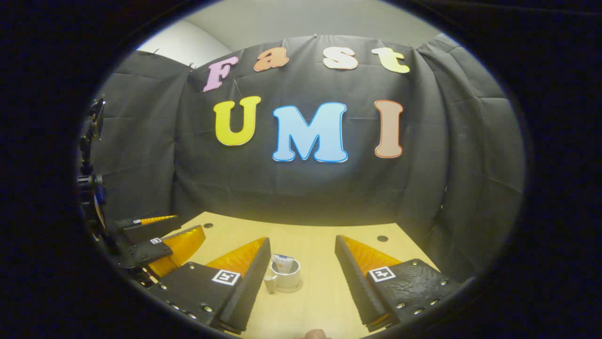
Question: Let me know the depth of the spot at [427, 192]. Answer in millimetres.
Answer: 586

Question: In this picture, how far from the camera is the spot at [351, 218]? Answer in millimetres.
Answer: 693

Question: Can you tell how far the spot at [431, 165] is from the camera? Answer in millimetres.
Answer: 570

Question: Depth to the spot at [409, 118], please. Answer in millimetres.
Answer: 576

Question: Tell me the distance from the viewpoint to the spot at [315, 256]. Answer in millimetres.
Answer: 471

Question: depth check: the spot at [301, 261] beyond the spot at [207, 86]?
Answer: no

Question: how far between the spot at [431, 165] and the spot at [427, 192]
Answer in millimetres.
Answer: 163

